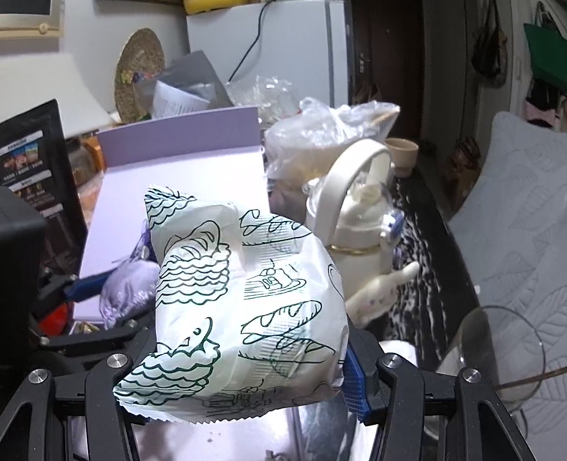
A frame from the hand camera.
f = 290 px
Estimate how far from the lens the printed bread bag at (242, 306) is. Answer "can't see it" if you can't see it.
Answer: around 3.3 inches
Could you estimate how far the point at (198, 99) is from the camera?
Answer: around 16.5 inches
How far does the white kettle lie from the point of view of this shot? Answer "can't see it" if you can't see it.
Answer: around 8.6 inches
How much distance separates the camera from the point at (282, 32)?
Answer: around 27.9 inches
